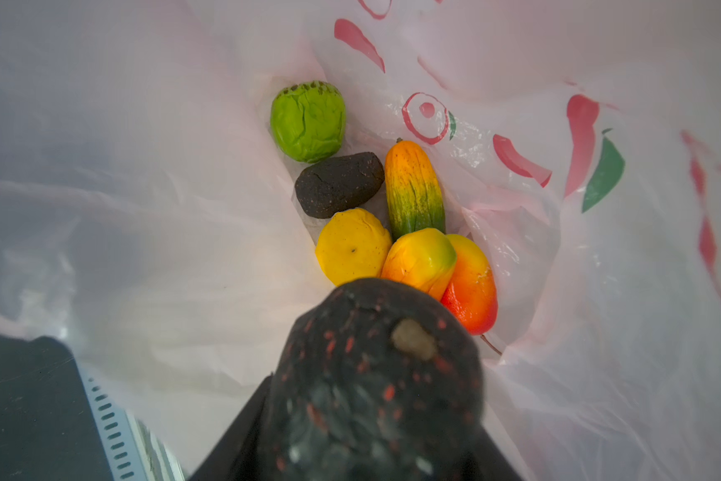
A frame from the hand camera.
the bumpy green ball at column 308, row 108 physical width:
6.7 centimetres
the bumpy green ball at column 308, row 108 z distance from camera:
24.2 centimetres
